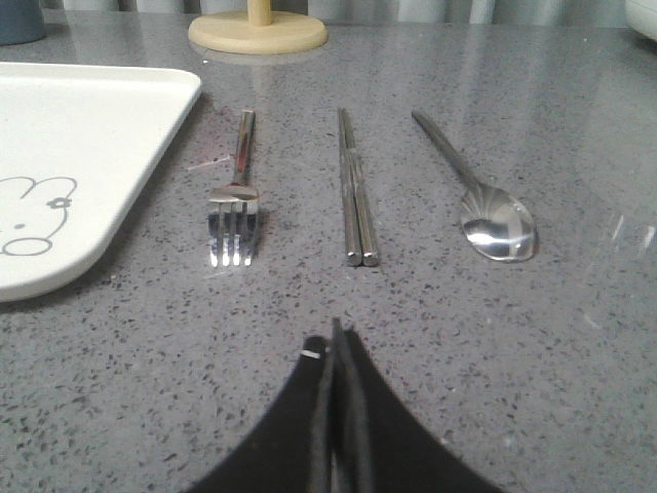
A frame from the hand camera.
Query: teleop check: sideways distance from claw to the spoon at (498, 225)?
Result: right by 8.3cm
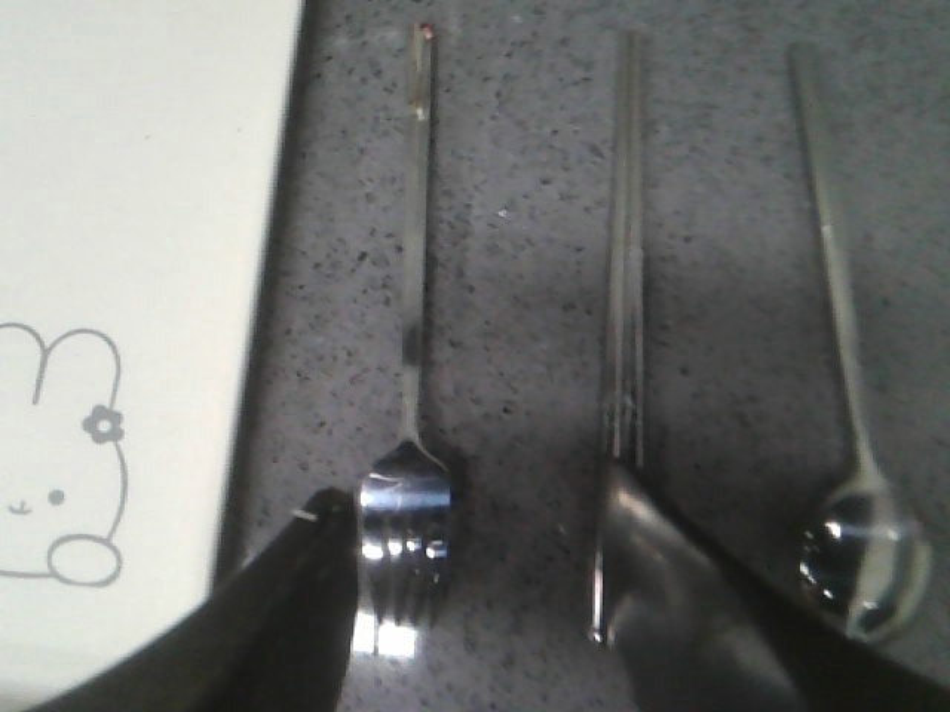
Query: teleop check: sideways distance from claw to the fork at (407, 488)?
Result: left by 2.1cm
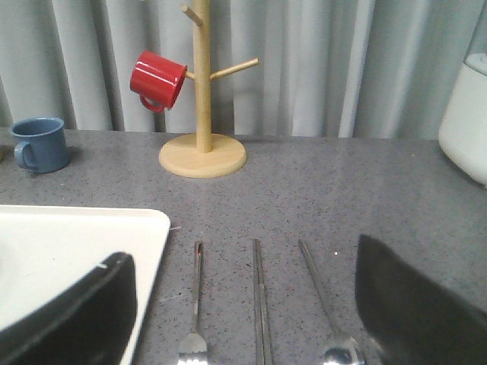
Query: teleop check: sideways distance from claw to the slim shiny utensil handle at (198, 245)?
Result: left by 5.6cm
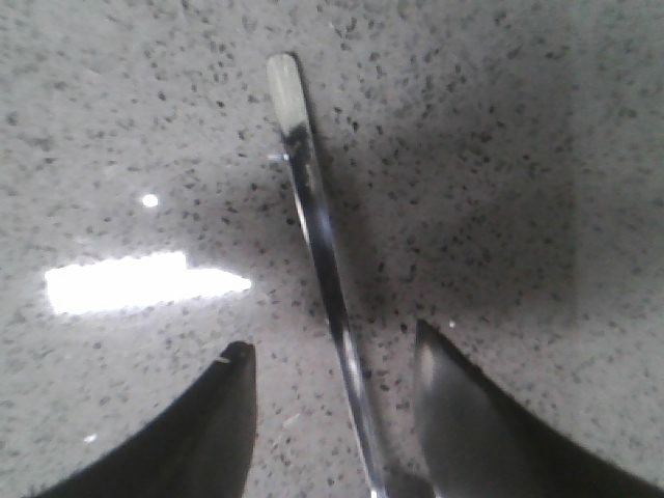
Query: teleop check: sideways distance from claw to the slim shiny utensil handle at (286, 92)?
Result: left by 1.5cm
